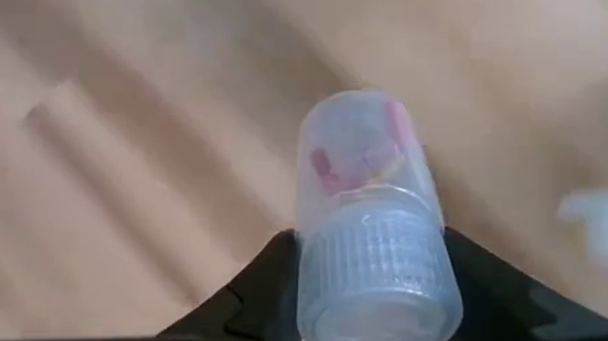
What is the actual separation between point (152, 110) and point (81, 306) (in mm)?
142

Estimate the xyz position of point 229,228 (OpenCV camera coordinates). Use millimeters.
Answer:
(-48, 38, 291)

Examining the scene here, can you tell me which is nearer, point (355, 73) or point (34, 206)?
point (355, 73)

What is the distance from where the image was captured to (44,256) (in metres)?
0.310

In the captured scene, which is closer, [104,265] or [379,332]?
[379,332]

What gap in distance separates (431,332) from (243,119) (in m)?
0.229

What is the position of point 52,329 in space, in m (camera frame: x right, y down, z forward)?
(-0.172, 0.109, 0.308)

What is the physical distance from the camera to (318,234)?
3.54 inches

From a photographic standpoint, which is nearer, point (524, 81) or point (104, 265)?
point (524, 81)

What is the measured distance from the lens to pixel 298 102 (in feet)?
0.937

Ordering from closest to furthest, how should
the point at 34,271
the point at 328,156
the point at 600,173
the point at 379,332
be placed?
the point at 379,332 → the point at 328,156 → the point at 600,173 → the point at 34,271

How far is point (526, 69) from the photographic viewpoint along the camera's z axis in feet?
0.734

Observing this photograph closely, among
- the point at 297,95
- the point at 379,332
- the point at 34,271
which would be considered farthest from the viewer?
the point at 34,271

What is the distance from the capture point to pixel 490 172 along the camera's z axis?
0.742 feet

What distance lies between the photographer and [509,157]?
225 millimetres

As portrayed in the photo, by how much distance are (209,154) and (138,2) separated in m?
0.115

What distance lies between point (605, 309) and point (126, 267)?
12.16 inches

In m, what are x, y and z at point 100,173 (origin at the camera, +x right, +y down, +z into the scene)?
(-0.137, 0.002, 0.305)

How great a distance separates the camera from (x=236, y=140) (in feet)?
0.956

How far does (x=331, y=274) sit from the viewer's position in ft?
0.263

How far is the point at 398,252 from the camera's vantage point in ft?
0.261

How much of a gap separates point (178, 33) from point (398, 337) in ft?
0.882

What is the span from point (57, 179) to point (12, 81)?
7.6 centimetres
